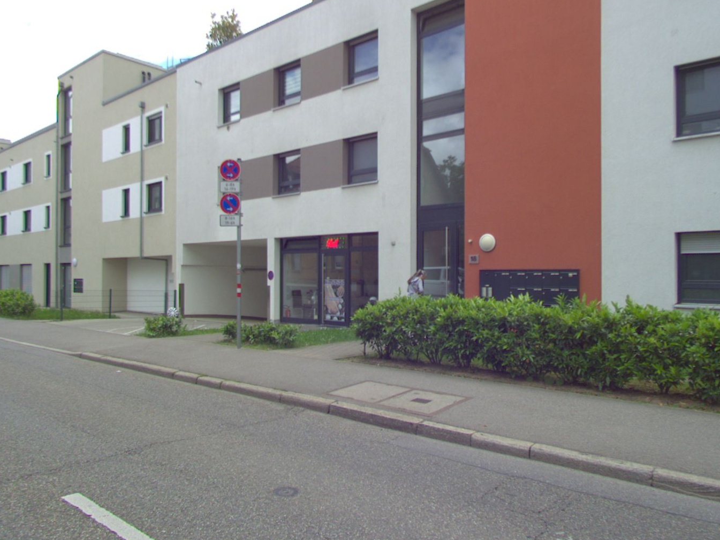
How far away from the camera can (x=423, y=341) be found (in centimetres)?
834

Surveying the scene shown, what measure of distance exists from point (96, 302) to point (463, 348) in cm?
2276

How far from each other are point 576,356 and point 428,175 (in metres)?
8.56

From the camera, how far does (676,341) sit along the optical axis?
6121 mm

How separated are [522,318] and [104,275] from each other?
23385 mm

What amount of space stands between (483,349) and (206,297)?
15.9m

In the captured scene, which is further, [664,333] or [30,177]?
[30,177]

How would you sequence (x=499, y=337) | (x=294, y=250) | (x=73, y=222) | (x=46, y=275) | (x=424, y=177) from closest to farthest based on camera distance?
(x=499, y=337) < (x=424, y=177) < (x=294, y=250) < (x=73, y=222) < (x=46, y=275)

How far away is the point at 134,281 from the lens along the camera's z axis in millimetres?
25826

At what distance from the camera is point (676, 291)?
32.8 ft

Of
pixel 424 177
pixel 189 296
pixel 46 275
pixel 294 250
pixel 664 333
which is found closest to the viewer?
pixel 664 333

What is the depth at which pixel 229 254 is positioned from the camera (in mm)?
22234

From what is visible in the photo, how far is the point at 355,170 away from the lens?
1522 cm

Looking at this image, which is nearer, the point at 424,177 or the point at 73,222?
the point at 424,177

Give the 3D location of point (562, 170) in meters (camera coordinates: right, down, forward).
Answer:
(4.27, -2.04, 11.35)

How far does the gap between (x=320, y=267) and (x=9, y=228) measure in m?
27.9

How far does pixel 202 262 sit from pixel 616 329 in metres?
17.6

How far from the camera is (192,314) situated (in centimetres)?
2110

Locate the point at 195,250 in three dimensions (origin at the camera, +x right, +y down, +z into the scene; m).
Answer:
(-6.53, -0.74, 21.11)

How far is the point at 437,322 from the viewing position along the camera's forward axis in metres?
8.42

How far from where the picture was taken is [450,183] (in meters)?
15.4

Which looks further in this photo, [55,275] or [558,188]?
[55,275]

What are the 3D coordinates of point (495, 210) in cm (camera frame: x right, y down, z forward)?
(312, -134, 1232)
